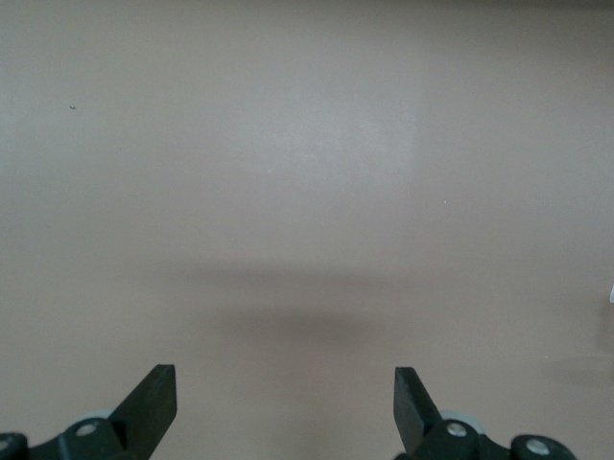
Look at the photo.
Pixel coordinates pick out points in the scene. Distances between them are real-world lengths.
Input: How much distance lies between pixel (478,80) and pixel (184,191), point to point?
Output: 46.7 cm
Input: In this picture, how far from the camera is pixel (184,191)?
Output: 56.3 cm
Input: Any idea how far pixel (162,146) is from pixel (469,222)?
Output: 48.1 cm
